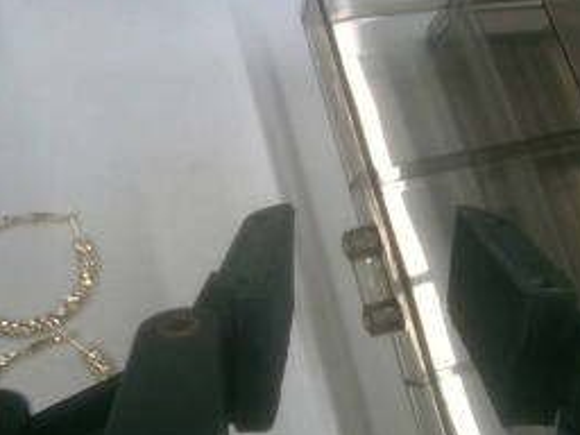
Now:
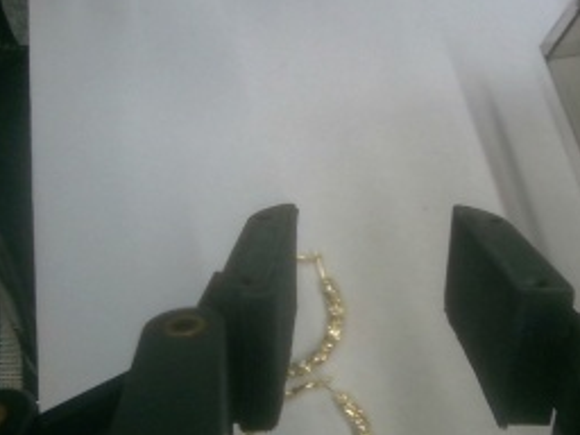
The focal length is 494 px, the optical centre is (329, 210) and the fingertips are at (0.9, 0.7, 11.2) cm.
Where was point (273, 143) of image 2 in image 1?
[34, 105]
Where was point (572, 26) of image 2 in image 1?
out of view
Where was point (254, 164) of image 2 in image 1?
[12, 125]
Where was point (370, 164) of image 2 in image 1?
[138, 125]
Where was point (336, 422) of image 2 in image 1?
[80, 373]
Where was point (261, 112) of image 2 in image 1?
[24, 72]
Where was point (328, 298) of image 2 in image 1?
[80, 255]
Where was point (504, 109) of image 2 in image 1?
[283, 73]
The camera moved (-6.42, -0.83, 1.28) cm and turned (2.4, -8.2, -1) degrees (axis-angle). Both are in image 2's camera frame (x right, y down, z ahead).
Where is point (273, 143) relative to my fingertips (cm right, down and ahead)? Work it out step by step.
Same point in image 1: (34, 105)
Lens distortion: small
With the camera's turn undone = (34, 105) rotated by (-2.4, 8.2, 1) degrees = (126, 129)
Disparity in x = 126 - 273 = -147 px
Pixels from centre = 126 - 329 = -203 px
Depth = (focal length · move right - pixels from centre · move ahead) / disparity = (494 · (-6.42) - (-203) · 1.28) / (-147) = (-3171.48 - (-259.84)) / (-147) = -2911.64 / (-147) = 19.8 cm
Right of the camera = (x - centre x) · depth / focal length = (273 - 329) · 19.8 / 494 = -2.2 cm
Down from the camera = (y - centre y) · depth / focal length = (143 - 210) · 19.8 / 494 = -2.7 cm
Offset = (right, down, depth) - fingertips = (-2.2, -2.7, 19.8) - (0.9, 0.7, 11.2) = (-3.1, -3.4, 8.6) cm
Is that point where the fingertips would close? no
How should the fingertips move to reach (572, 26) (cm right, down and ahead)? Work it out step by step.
Same point in image 1: out of view, so can't triangulate
Depth by eye ≈ 18.0 cm
Right of the camera = (x - centre x) · depth / focal length = (572 - 329) · 18.0 / 494 = 8.9 cm
Down from the camera = (y - centre y) · depth / focal length = (26 - 210) · 18.0 / 494 = -6.7 cm
Offset = (right, down, depth) - fingertips = (8.9, -6.7, 18.0) - (0.9, 0.7, 11.2) = (8.0, -7.4, 6.8) cm
Is that point where the fingertips would close? no
